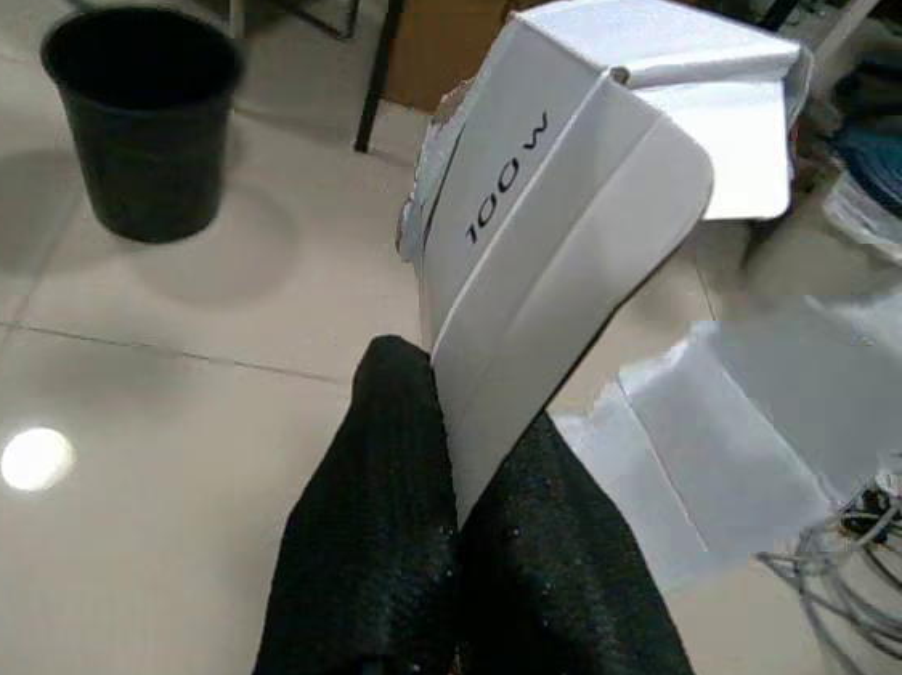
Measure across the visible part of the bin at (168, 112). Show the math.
Real size ≈ 22.6 cm
Edges: (73, 145), (233, 90)
Apparent size = sqrt((233 - 73)^2 + (145 - 90)^2) = 169 px
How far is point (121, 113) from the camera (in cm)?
79.5
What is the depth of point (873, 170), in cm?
95.4
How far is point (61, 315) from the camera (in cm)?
88.4
